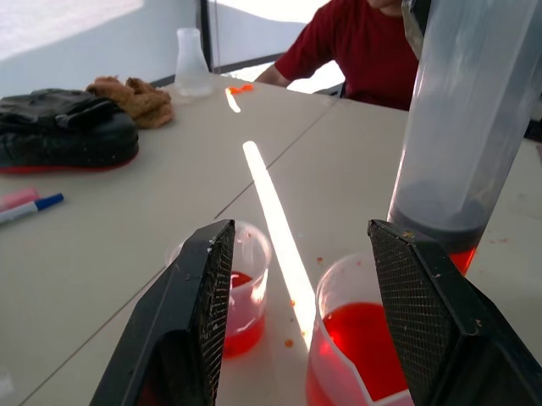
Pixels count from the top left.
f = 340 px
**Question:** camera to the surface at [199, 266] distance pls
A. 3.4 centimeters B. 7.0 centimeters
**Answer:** B

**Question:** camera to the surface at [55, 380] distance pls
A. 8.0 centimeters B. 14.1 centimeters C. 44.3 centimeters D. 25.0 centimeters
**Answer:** D

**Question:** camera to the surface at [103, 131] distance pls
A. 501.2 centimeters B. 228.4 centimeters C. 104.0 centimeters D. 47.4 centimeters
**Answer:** D

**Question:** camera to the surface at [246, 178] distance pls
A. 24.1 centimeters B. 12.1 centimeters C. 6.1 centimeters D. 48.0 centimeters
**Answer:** D

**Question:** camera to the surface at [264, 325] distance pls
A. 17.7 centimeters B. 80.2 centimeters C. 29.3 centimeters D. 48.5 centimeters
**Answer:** C

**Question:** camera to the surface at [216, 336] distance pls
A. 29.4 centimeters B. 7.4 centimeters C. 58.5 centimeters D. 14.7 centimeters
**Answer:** B

